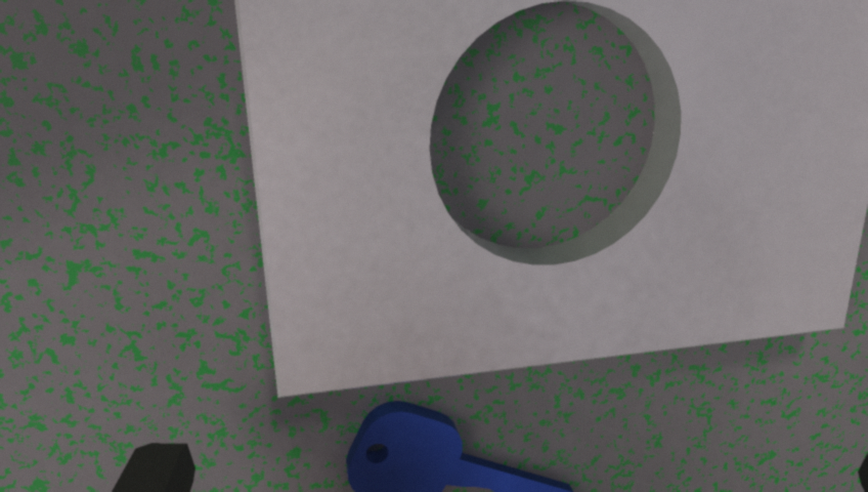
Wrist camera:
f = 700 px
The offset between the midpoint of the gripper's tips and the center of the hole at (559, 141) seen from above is 4.3 cm.
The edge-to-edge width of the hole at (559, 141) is 4.0 cm.
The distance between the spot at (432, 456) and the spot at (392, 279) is 3.7 cm.
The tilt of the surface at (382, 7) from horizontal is 0 deg.
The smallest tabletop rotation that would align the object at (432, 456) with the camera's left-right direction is 26 deg.
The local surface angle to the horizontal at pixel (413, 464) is 0 deg.
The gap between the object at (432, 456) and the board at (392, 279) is 0.8 cm.
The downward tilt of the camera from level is 68 deg.
